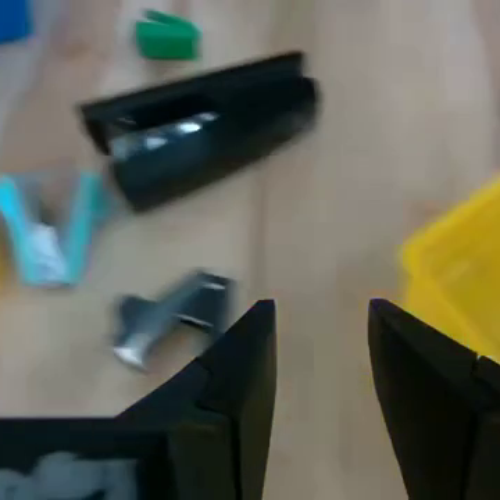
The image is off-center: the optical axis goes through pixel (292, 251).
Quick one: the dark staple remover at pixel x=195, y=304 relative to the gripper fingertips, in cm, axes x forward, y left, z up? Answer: 8.4, 5.1, -0.5
